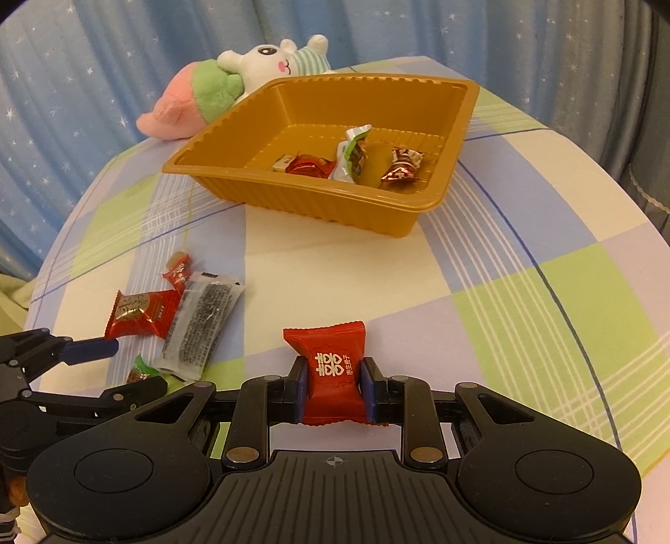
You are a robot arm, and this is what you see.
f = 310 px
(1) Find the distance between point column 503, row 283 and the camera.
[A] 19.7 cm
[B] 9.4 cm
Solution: [A]
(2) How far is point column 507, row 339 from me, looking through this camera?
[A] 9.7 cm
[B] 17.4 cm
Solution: [B]
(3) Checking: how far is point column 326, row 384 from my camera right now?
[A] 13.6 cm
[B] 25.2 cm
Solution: [A]
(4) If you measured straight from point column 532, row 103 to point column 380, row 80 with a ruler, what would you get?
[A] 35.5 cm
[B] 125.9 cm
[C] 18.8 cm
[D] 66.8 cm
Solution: [D]
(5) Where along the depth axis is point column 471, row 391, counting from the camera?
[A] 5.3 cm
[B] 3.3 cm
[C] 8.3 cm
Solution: [C]
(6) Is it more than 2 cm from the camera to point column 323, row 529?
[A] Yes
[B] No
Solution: [A]
